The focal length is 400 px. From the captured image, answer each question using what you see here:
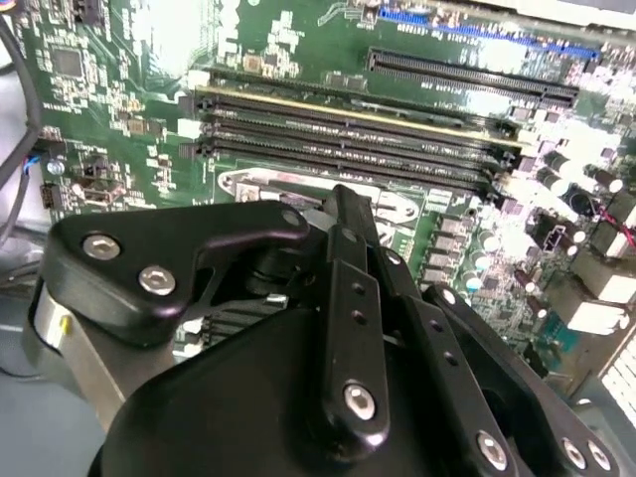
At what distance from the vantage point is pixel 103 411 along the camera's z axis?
0.067m

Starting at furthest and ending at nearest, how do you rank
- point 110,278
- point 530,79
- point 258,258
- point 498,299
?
point 498,299, point 530,79, point 258,258, point 110,278

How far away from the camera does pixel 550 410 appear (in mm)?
86

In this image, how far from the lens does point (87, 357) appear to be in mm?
68

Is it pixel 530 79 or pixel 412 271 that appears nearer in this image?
pixel 530 79

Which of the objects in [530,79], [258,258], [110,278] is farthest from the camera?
[530,79]

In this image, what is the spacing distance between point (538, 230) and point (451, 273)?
50 mm

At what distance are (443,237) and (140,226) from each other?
16.0 cm

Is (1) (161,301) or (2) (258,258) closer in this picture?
(1) (161,301)

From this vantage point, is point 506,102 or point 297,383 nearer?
point 297,383

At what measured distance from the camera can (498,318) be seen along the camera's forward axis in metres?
0.236

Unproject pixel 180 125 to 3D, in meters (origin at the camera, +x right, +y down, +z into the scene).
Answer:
(-0.058, -0.047, 0.168)

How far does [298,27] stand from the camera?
6.46 inches

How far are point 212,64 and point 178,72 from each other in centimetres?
1.6

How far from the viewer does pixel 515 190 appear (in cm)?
17.7

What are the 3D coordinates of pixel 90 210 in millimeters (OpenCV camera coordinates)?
(-122, -14, 212)

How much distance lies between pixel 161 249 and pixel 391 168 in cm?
13.5

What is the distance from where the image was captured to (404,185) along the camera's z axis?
19.6cm

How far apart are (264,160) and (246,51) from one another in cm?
4.9

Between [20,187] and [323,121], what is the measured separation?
138mm

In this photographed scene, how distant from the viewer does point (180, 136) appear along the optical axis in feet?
0.621

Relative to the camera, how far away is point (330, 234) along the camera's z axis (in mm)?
116

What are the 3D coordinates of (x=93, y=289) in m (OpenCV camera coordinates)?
(-0.038, 0.009, 0.066)
